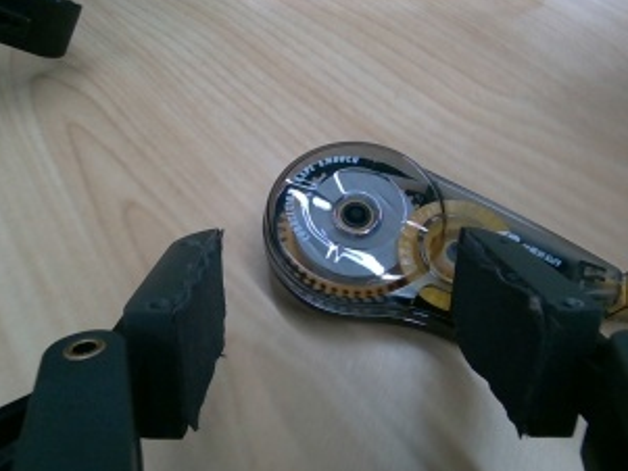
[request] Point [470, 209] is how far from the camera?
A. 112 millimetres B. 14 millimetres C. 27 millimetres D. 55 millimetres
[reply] A
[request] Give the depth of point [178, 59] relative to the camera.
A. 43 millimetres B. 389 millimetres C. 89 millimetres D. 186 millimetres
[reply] D
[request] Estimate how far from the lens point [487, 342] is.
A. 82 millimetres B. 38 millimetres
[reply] A
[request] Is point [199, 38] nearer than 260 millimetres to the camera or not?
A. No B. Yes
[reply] B
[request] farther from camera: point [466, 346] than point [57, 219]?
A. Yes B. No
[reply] B
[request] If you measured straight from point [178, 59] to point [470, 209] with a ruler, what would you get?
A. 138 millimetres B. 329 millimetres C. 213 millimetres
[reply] A
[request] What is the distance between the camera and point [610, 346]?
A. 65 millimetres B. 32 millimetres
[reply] A
